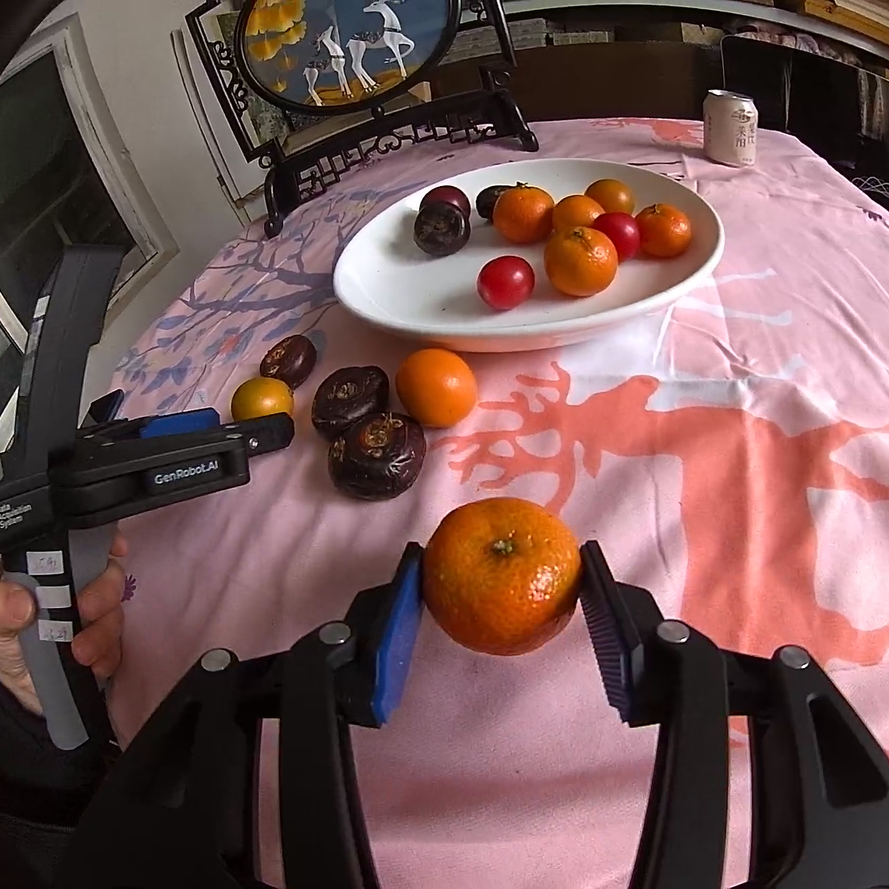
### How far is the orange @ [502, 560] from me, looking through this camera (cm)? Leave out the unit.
10.3

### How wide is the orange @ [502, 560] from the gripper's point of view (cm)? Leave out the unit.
4.1

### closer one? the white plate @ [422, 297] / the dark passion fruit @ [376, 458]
dark passion fruit

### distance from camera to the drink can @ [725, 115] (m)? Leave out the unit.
0.302

